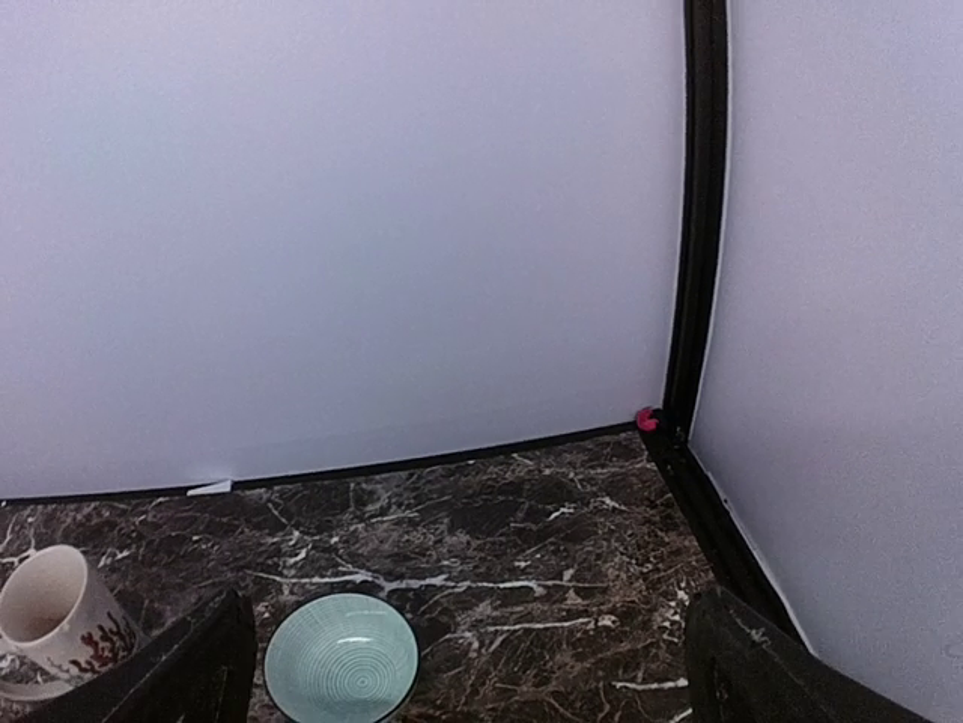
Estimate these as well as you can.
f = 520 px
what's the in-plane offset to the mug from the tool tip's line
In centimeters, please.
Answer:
left by 26.2 cm, down by 17.8 cm
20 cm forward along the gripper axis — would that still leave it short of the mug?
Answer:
no
